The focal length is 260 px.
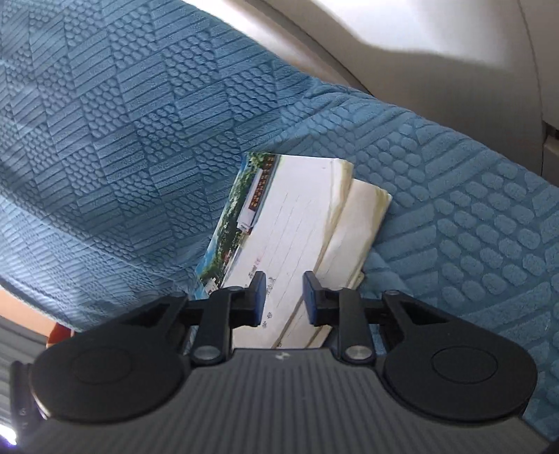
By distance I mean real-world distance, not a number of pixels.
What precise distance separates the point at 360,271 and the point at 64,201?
0.362 meters

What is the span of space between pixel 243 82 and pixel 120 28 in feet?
0.514

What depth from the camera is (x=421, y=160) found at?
0.461ft

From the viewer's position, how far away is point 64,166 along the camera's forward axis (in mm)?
234

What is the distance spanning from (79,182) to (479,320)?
0.397 meters

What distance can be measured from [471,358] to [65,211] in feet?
1.355

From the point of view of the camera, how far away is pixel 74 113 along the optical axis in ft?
0.681

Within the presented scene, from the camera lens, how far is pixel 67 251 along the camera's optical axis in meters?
0.324

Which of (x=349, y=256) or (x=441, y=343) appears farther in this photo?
(x=349, y=256)

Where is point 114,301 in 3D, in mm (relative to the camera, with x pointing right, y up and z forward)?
(-330, -161, 411)

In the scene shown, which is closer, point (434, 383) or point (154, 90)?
point (434, 383)

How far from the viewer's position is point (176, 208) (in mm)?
311

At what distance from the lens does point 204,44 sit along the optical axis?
212 mm

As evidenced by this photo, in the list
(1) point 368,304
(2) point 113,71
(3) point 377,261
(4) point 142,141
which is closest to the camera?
(1) point 368,304

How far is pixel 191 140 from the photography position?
27.0 cm

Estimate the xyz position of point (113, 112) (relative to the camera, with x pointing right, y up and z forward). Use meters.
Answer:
(-0.189, 0.119, 0.225)

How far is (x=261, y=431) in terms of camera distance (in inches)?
1.40

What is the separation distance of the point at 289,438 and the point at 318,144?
22.4cm

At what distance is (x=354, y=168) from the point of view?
0.612 ft

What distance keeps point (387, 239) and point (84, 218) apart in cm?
35.8

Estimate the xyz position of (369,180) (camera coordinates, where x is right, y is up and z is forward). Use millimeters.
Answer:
(60, 27, 172)

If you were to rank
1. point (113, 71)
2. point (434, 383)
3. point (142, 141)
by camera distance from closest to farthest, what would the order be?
1. point (434, 383)
2. point (113, 71)
3. point (142, 141)
